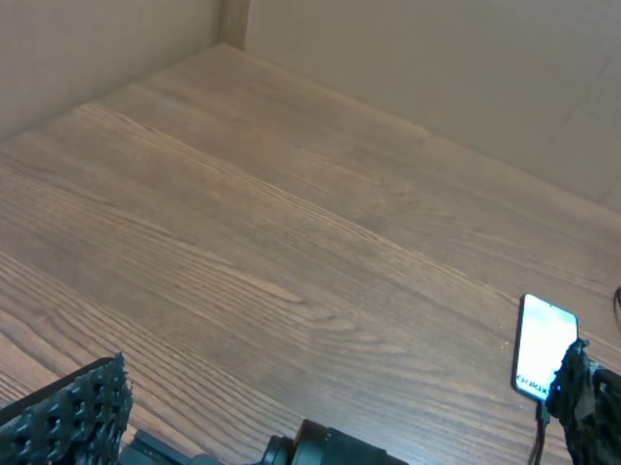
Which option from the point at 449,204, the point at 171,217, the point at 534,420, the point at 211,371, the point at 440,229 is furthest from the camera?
the point at 449,204

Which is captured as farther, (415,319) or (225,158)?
(225,158)

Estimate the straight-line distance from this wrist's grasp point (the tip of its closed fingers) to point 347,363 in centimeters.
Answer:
36.6

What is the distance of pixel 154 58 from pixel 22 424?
846 millimetres

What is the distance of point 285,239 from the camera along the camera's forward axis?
0.552 metres

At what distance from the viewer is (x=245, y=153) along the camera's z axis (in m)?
0.669

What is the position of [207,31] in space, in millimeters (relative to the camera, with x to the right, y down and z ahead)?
(-219, -431, 907)

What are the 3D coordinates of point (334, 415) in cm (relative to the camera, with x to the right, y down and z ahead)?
(1.4, 10.4, 23.8)

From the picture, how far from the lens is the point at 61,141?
1.965ft

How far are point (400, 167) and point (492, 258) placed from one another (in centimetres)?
22.8

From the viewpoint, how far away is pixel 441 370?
1.507ft

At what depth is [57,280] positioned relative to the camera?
44.5cm

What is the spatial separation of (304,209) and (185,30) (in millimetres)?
502

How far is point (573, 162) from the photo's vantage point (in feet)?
2.554

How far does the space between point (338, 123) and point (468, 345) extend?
0.480 meters

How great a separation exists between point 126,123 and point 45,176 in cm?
15.8

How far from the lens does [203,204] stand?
56.9 centimetres

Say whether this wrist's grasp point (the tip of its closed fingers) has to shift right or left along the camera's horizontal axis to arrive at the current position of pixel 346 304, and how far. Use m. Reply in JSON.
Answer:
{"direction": "right", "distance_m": 0.039}

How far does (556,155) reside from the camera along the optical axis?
0.783 m

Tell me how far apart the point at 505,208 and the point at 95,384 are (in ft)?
2.427

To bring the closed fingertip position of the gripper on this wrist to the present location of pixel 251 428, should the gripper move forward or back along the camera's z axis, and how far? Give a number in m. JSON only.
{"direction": "forward", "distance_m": 0.284}

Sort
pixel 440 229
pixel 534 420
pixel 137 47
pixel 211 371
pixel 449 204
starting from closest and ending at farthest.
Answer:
pixel 211 371, pixel 534 420, pixel 440 229, pixel 449 204, pixel 137 47

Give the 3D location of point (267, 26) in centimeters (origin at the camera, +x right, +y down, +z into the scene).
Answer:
(-8.9, -43.0, 87.9)

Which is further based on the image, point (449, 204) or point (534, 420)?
point (449, 204)

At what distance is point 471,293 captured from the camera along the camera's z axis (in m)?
0.551

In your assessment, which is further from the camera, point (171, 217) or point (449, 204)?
point (449, 204)

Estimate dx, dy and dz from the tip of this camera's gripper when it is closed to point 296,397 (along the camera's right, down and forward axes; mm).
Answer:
(-16, 126, 312)
